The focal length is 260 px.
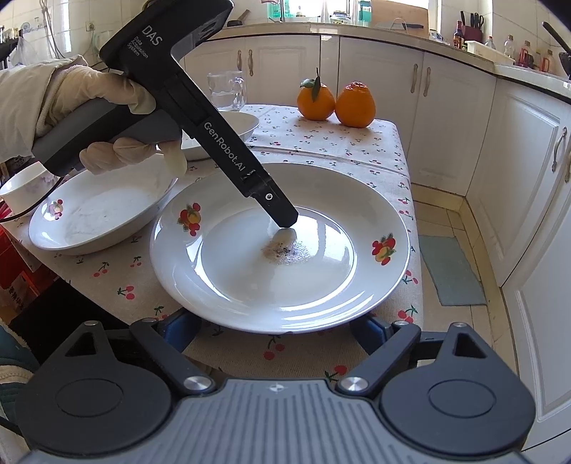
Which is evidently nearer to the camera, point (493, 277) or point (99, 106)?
point (99, 106)

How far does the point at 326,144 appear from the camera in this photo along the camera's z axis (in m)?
0.39

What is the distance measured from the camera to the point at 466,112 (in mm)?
874

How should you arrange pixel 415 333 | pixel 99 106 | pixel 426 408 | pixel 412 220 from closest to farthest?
pixel 426 408 < pixel 415 333 < pixel 99 106 < pixel 412 220

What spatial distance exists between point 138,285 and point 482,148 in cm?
142.2

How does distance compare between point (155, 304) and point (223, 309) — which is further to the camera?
point (155, 304)

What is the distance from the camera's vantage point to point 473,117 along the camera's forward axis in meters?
0.87

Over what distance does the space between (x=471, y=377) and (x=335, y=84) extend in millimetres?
1281

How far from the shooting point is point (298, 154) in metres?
0.35

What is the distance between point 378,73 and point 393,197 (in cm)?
103.1

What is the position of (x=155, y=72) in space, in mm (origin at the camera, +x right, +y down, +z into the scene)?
(-68, -98, 115)

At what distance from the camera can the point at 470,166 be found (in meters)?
1.03

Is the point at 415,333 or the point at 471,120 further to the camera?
the point at 471,120

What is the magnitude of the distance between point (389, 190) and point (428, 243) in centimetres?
91.7

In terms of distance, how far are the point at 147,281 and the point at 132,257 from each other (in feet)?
0.12

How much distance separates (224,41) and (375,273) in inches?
55.13

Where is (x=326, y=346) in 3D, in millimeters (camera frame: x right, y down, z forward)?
(28, 57, 142)

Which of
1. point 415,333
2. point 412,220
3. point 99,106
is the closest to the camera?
point 415,333

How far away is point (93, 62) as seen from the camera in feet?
3.95

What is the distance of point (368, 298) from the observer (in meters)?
0.12

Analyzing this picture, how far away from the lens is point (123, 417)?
1.59 inches

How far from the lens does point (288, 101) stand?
1.17 meters

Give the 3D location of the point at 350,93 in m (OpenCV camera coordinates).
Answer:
(0.138, -0.283, 0.423)
